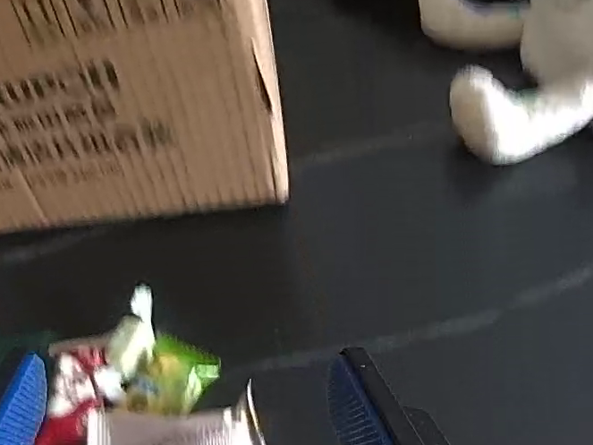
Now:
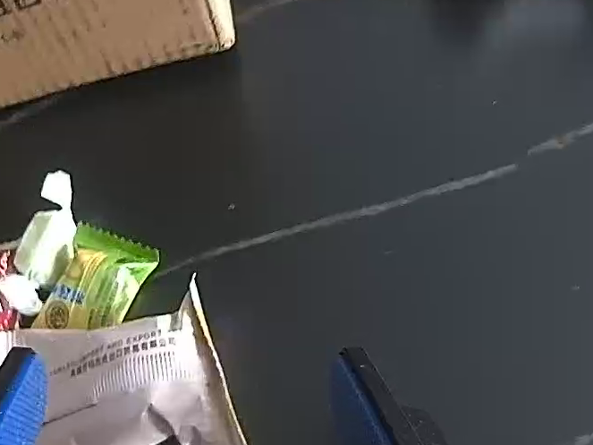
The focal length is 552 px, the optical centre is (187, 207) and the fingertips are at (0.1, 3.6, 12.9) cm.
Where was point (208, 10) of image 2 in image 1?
[272, 171]
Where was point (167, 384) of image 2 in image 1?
out of view
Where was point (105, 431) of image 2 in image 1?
out of view
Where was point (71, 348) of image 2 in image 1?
[151, 428]
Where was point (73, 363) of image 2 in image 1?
[154, 439]
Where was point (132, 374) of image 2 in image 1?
out of view
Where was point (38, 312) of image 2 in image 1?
[121, 398]
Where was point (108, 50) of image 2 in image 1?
[187, 192]
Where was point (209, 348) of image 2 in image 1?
[258, 435]
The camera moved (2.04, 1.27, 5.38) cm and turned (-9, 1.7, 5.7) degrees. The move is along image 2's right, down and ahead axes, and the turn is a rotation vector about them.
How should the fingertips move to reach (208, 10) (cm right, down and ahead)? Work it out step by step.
Same point in image 1: (272, 171)
Lens distortion: too large to triangulate
Depth by eye ≈ 20.1 cm
Right of the camera ≈ 0.8 cm
Down from the camera ≈ -7.5 cm
From the fingertips = (right, down, depth) − fingertips = (0.8, -7.5, 20.1) − (0.1, 3.6, 12.9) = (0.7, -11.1, 7.2) cm
Would closing now pinch that exact spot? no
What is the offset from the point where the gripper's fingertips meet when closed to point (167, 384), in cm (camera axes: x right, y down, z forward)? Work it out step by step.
Same point in image 1: out of view, so can't triangulate
Depth by eye ≈ 12.6 cm
Right of the camera ≈ -0.5 cm
Down from the camera ≈ 4.2 cm
From the fingertips = (right, down, depth) − fingertips = (-0.5, 4.2, 12.6) − (0.1, 3.6, 12.9) = (-0.6, 0.6, -0.3) cm
Would closing now pinch that exact spot? yes
